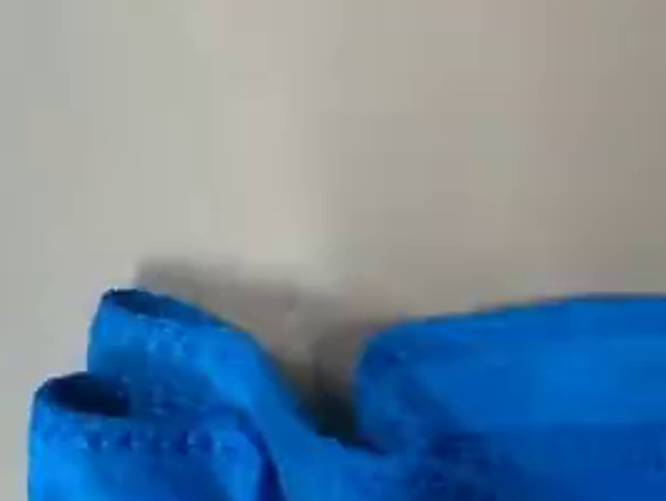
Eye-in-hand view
Give a pixel on the dishcloth, and its distance along the optical axis in inches. (589,459), 5.6 in
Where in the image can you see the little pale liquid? There isn't a little pale liquid in this view.
